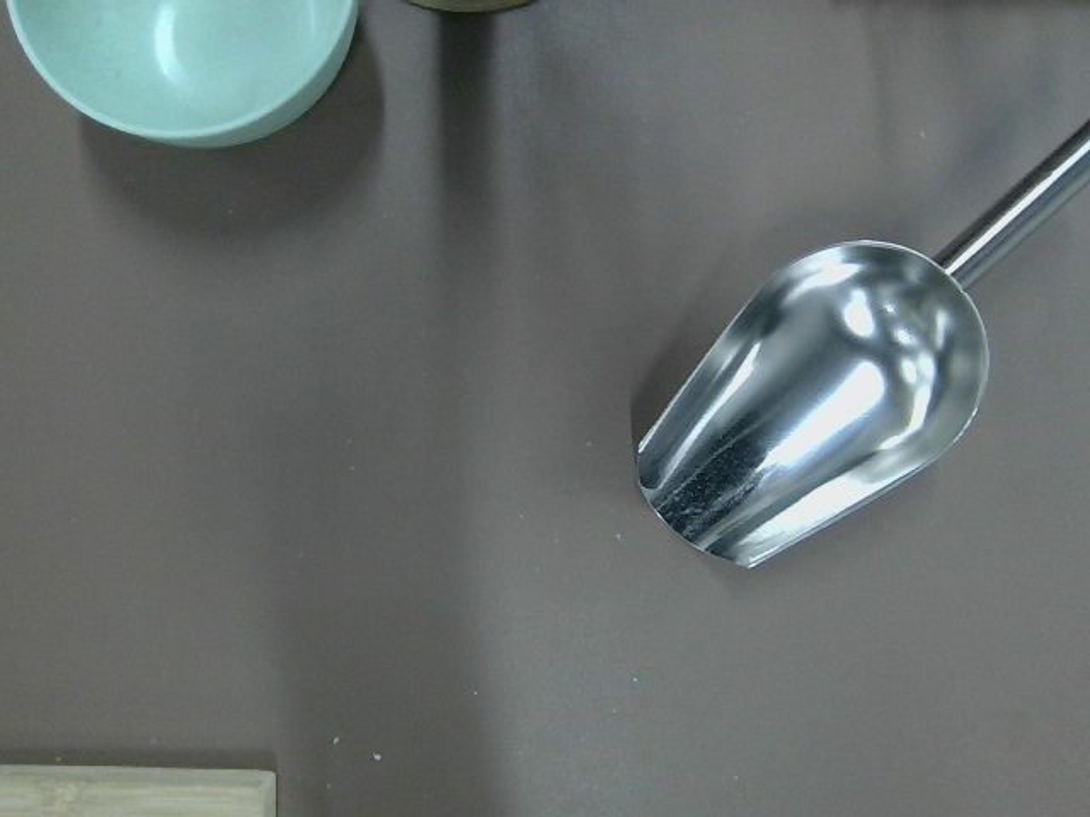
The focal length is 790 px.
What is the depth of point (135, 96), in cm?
32.4
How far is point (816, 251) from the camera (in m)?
0.351
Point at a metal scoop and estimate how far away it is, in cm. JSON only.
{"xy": [818, 400], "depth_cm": 33.0}
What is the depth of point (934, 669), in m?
0.348
